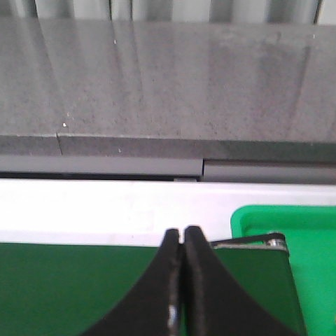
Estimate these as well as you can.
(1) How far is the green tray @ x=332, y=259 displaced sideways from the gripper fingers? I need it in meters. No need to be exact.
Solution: 0.19m right.
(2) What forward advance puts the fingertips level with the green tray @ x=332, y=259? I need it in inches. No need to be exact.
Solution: 11in.
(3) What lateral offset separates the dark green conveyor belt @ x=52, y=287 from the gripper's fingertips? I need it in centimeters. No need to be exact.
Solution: 13cm left.
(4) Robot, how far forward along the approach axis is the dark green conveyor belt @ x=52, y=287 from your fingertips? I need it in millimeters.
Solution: 182mm.
